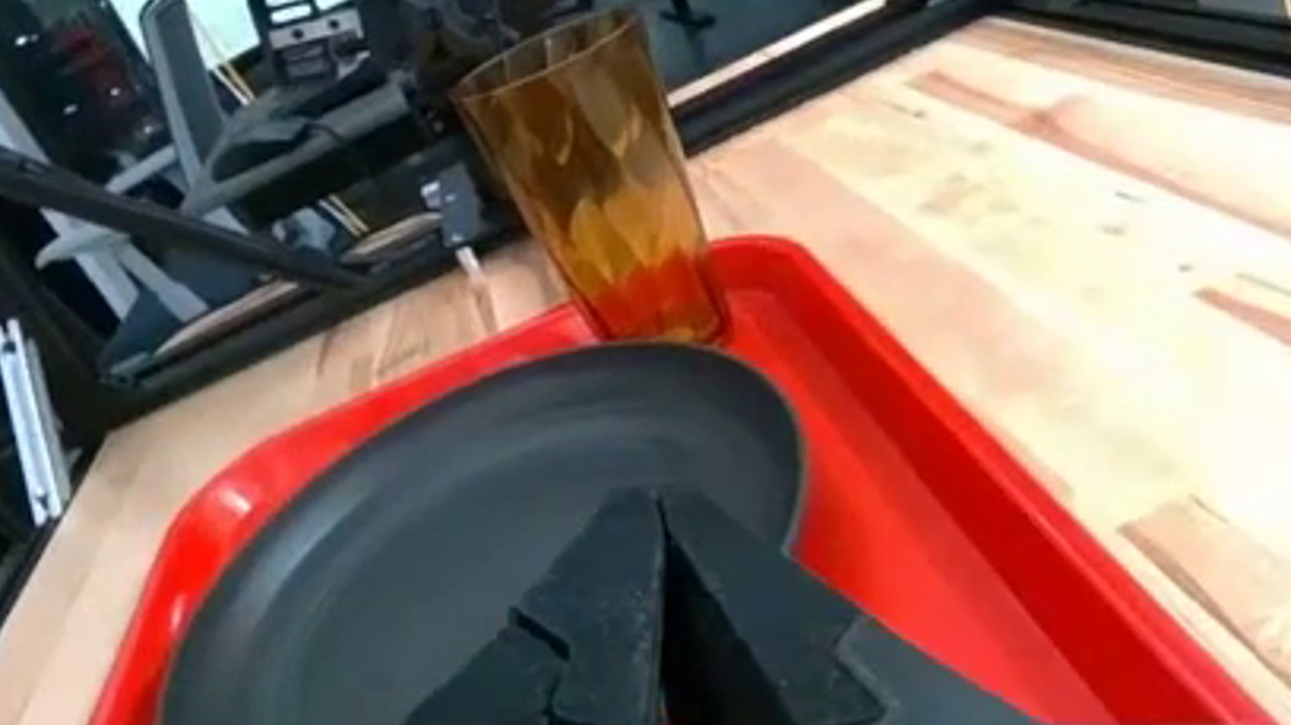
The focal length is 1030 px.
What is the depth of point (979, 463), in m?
0.328
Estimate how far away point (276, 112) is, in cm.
128.6
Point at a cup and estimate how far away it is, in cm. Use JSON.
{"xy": [564, 99], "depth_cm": 42.9}
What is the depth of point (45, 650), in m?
0.540
